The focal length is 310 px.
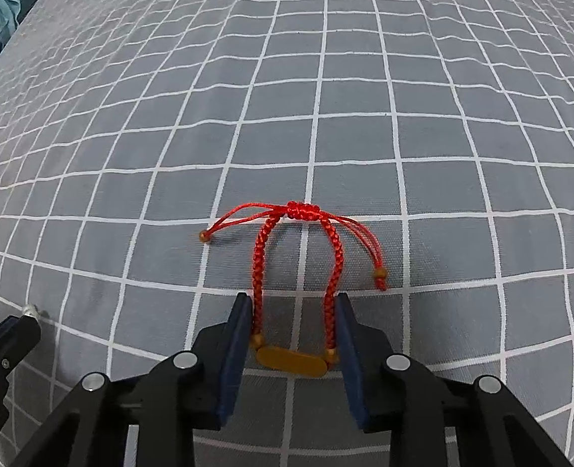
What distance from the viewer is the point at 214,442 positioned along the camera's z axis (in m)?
0.12

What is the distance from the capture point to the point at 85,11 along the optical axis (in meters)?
0.40

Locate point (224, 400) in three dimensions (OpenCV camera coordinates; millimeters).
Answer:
(-16, 41, 67)

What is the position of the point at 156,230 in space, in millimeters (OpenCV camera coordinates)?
(-75, -1, 167)

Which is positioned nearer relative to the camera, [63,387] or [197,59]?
[63,387]

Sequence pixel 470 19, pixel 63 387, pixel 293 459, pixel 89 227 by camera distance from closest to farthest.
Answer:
pixel 293 459, pixel 63 387, pixel 89 227, pixel 470 19

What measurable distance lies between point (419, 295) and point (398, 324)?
17 mm

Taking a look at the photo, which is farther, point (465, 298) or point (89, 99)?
point (89, 99)

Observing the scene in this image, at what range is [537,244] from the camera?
12.7 centimetres

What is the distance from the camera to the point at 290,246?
15.0 cm

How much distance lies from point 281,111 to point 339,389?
16.5 cm

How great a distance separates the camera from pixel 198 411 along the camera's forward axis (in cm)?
6.1

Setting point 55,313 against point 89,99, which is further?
point 89,99

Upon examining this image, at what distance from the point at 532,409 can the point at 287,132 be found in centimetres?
20.6

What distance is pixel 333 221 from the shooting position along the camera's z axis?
151 mm

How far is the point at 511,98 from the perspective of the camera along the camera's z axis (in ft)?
0.57

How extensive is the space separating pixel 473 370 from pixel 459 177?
4.06 inches

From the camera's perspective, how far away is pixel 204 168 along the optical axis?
18.0cm

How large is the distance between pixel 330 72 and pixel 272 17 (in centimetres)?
11.1

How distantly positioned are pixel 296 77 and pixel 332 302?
0.16 meters

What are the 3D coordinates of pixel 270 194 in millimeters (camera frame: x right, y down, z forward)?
(-9, -21, 166)

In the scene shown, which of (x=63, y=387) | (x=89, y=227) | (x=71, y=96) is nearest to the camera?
(x=63, y=387)

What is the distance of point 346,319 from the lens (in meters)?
0.10
